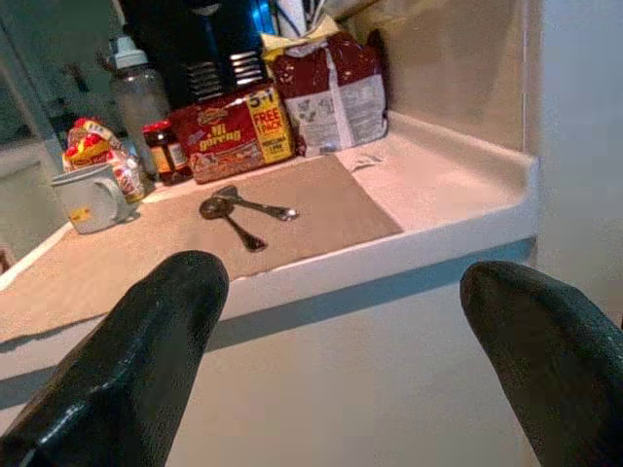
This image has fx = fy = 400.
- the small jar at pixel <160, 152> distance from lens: 69.3 centimeters.
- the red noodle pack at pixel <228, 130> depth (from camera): 63.7 centimeters.
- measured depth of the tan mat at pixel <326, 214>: 41.8 centimeters.
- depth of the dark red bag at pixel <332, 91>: 61.2 centimeters.
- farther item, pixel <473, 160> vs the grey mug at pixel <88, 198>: The grey mug at pixel <88, 198>.
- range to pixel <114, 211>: 56.0 centimeters.
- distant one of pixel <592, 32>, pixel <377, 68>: Pixel <377, 68>.
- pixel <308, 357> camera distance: 38.3 centimeters.
